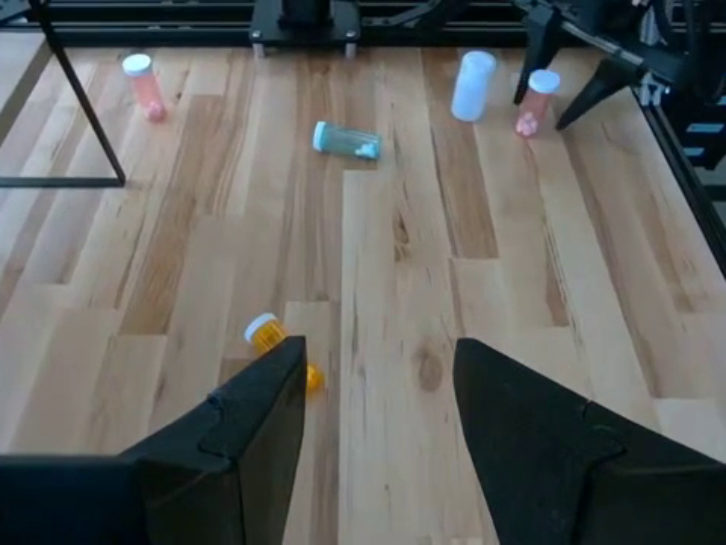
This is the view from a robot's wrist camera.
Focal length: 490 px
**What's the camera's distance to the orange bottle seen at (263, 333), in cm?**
34.3 centimeters

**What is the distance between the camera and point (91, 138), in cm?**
47.7 centimeters

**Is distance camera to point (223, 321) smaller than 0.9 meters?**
yep

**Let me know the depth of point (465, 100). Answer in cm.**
48.4 centimeters

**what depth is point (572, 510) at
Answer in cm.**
6.4 centimeters

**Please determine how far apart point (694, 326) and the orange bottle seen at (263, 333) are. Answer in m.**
0.324 meters

